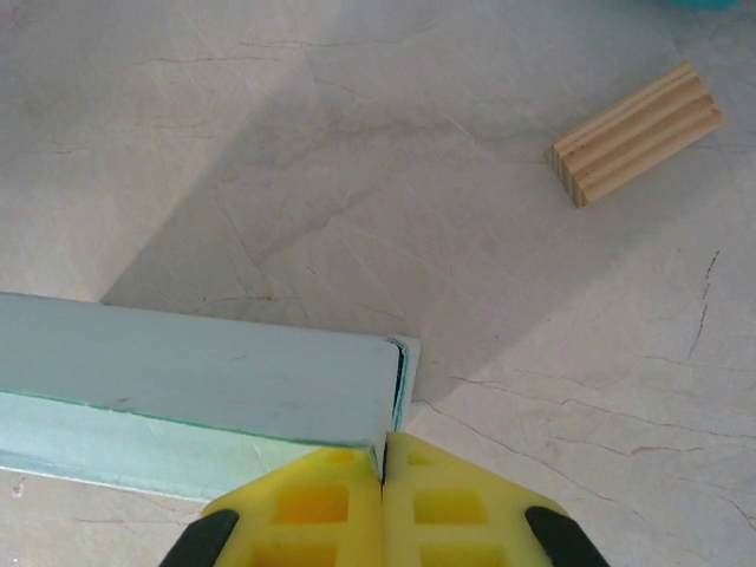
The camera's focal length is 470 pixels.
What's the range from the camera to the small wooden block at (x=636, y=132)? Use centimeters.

18.1

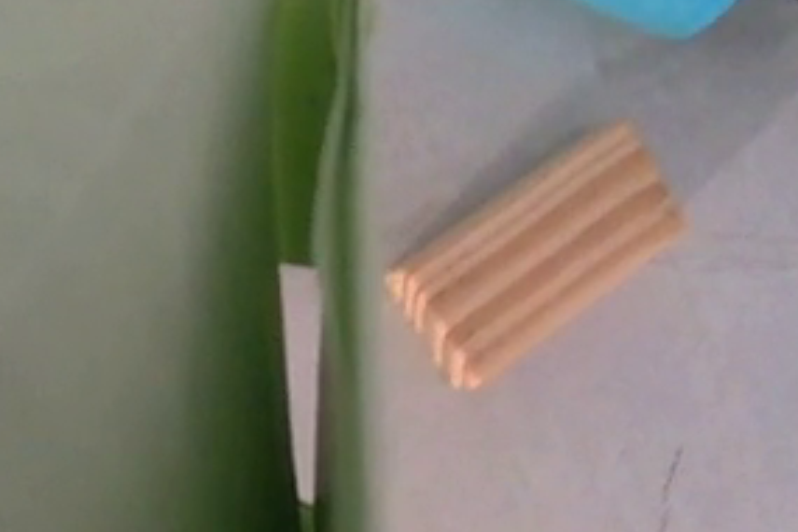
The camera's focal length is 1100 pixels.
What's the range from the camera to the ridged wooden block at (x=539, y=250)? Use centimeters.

22.8

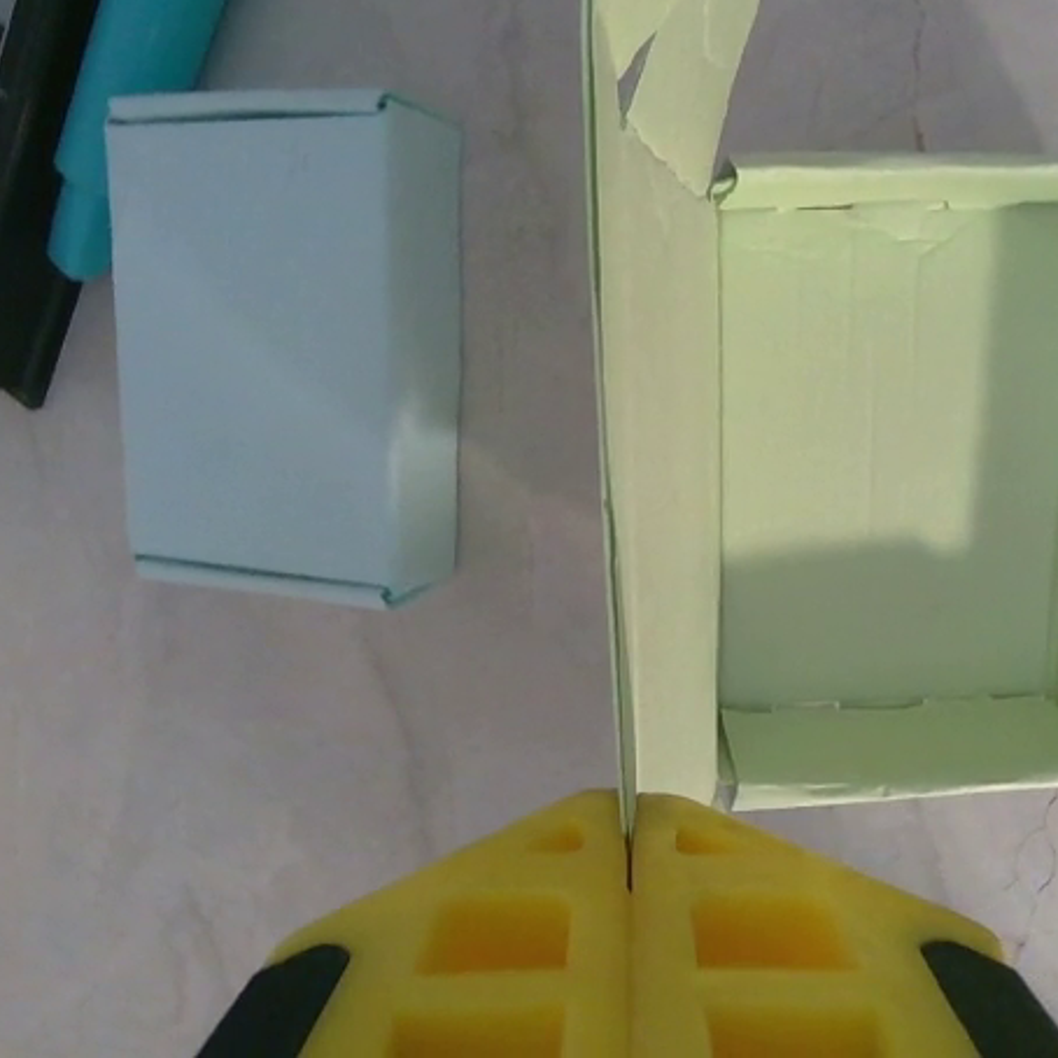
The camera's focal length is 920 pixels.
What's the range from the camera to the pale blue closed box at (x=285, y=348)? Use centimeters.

28.2

